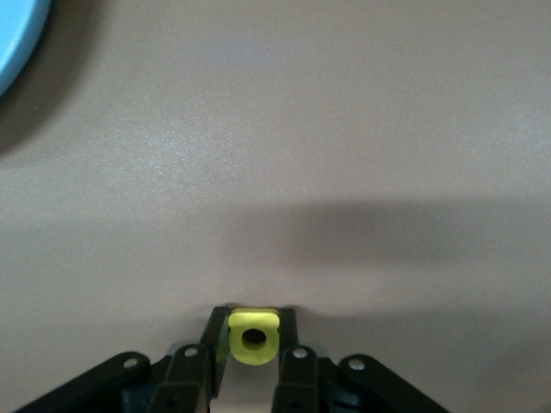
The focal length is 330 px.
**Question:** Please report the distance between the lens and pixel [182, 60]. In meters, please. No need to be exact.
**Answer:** 0.16 m

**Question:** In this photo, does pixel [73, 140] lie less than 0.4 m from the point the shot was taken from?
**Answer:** yes

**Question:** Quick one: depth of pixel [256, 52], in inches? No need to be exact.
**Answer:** 6 in

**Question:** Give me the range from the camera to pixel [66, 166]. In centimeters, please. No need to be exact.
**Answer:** 16 cm

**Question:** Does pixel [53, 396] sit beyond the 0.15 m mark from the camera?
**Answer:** no

